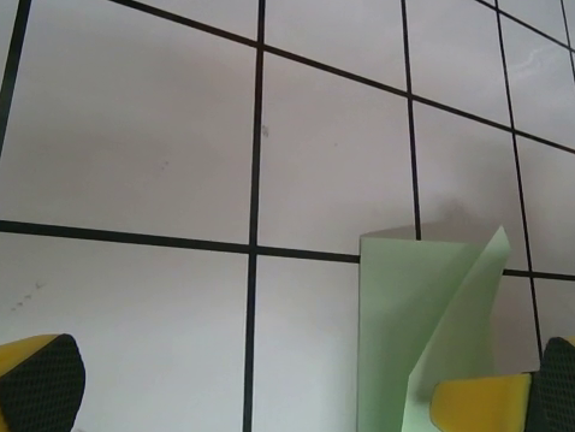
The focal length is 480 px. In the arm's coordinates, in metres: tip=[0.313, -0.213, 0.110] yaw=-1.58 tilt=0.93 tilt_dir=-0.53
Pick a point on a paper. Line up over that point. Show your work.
Paper: pixel (428, 293)
Going straight down, the gripper lands at: (156, 347)
Gap right in the picture ≈ 0.143 m
Gap up in the picture ≈ 0.025 m
Picture right, in the arm's axes = (cos(yaw), sin(yaw)) = (cos(-1.58), sin(-1.58)) = (-0.009, -1.000)
Picture up, in the arm's axes = (-sin(yaw), cos(yaw)) = (1.000, -0.009)
Move = gap right · picture right + gap up · picture up = 0.143 · (-0.009, -1.000) + 0.025 · (1.000, -0.009) = (0.024, -0.143) m
Goal = tip + move = (0.313, -0.213) + (0.024, -0.143) = (0.337, -0.356) m
Distance to move = √(0.024² + (-0.143)²) = 0.145 m
Lined up before the move (within 0.02 m)? 0.145 ≥ 0.02, so no
